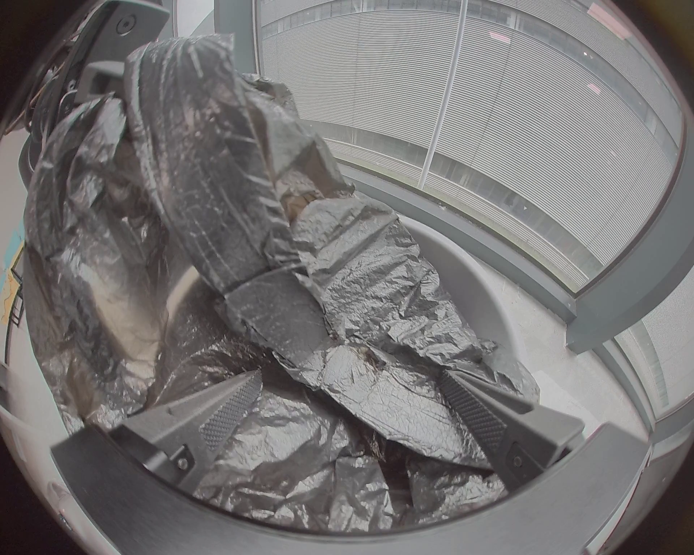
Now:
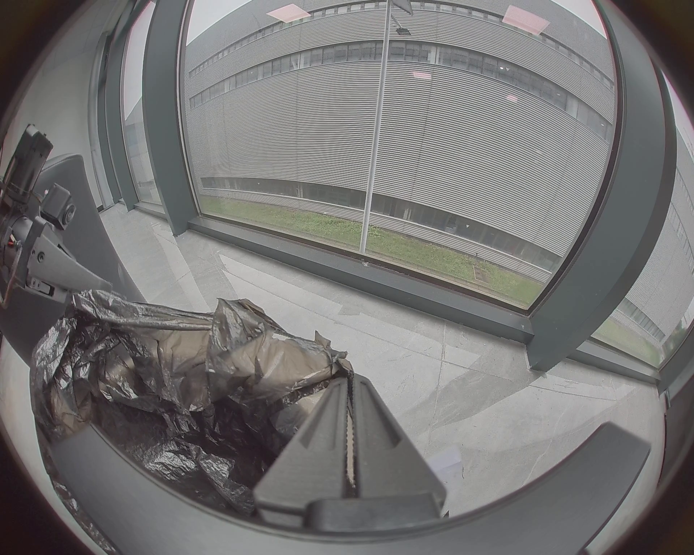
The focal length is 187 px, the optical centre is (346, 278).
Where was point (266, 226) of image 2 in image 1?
hidden
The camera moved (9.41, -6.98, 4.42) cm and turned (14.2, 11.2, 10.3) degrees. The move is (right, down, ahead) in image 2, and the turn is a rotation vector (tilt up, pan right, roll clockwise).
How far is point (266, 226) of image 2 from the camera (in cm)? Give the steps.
Match in image 1: hidden, so can't triangulate
Estimated depth ≈ 64.7 cm
